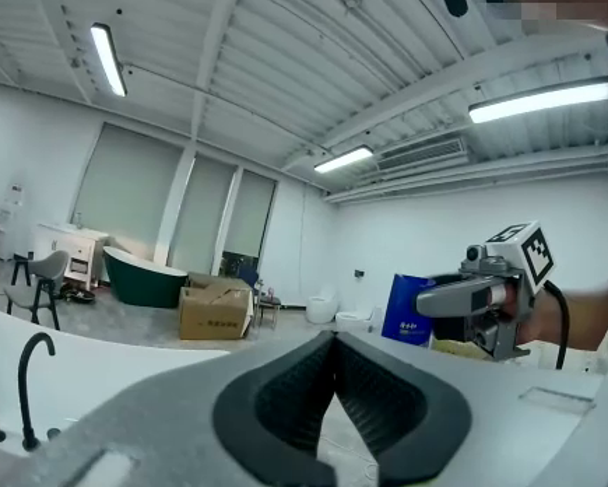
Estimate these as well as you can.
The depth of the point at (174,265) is 3559 mm.
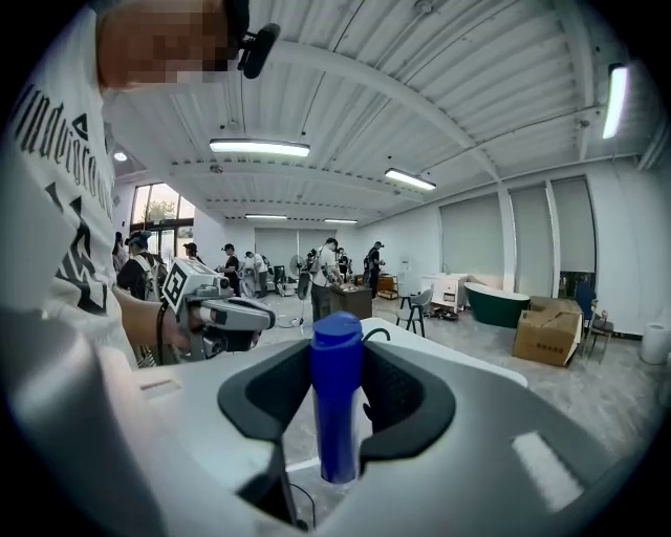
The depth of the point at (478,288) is 2481 mm.
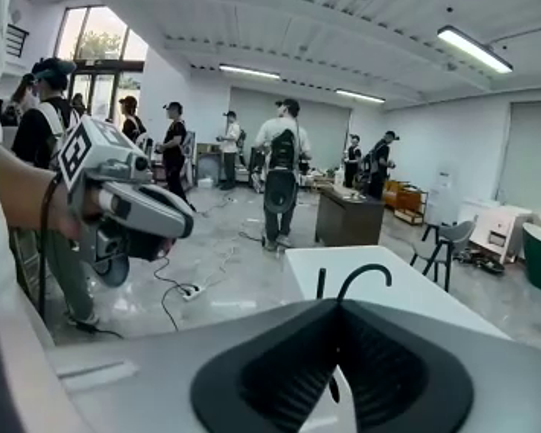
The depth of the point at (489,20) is 1125 mm.
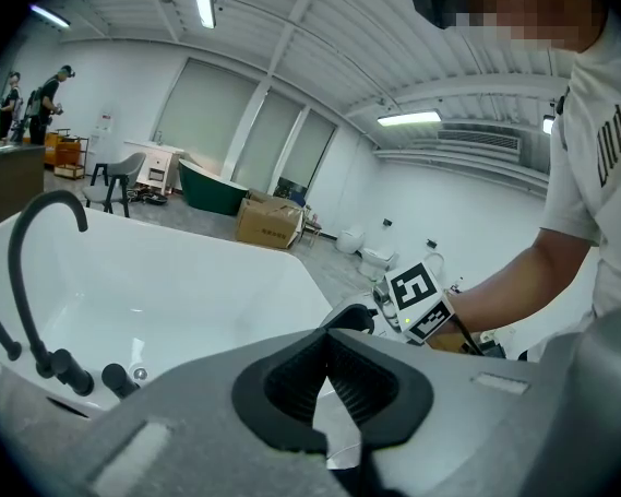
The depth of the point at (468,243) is 2015 mm.
